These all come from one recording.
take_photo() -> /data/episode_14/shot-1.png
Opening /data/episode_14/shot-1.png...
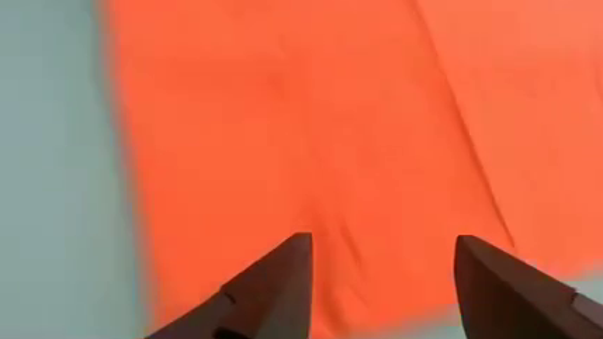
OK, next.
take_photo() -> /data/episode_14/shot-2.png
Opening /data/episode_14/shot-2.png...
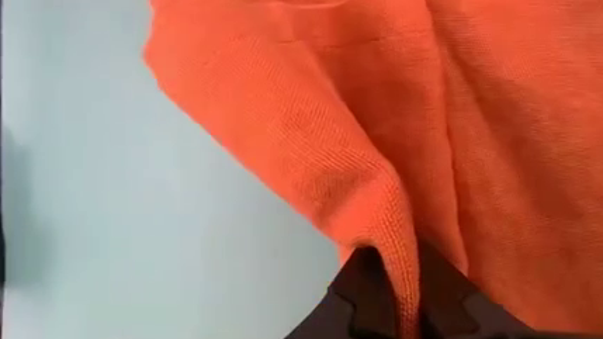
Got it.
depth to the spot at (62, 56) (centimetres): 23.5
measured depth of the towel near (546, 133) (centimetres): 11.2
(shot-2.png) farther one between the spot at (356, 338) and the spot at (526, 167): spot at (526, 167)
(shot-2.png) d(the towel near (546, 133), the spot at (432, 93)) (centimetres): 3.1
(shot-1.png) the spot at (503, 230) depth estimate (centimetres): 21.8
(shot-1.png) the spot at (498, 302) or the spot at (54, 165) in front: spot at (498, 302)
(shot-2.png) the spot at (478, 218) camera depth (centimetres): 11.9
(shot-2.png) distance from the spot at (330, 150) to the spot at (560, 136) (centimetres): 5.8
